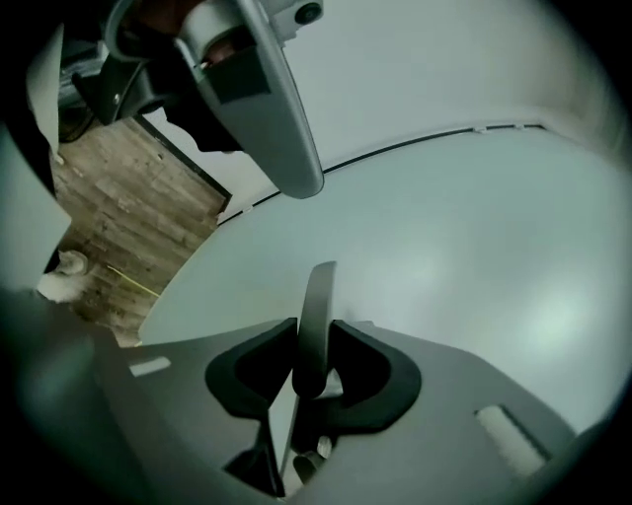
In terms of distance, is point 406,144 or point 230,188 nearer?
point 406,144

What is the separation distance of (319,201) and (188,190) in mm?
879

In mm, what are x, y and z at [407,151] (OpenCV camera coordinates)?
(381, -419, 504)

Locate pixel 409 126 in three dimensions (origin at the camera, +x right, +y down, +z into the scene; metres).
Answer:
(0.395, -0.531, 0.467)

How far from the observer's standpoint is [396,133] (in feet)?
1.669

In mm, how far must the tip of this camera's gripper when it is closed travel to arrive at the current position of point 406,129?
792

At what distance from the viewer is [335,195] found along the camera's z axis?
56.9cm

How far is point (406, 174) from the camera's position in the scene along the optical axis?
0.459 meters

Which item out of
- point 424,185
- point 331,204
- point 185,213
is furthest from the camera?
point 185,213

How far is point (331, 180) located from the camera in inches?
24.64

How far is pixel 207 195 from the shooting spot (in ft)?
2.904

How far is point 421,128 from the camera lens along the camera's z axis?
458 mm

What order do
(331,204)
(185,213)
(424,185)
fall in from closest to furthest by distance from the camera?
(424,185) → (331,204) → (185,213)

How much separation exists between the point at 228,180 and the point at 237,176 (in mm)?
108

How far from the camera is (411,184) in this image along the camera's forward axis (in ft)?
1.412

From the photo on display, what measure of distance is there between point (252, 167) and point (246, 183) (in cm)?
16.2

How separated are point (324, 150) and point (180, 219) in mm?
925

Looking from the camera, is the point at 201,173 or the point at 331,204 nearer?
the point at 331,204

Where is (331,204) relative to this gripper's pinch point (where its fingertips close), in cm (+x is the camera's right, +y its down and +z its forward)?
(6.1, -22.9, 44.9)

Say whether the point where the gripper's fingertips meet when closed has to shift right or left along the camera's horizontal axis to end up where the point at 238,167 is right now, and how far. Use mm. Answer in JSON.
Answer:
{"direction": "left", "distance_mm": 464}

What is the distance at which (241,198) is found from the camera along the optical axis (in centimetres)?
91.9

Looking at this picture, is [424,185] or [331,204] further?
[331,204]

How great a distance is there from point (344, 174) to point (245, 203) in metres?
0.622

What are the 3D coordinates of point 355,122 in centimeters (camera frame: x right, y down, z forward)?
(16.4, -55.5, 52.0)

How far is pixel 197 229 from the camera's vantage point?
2.680 feet
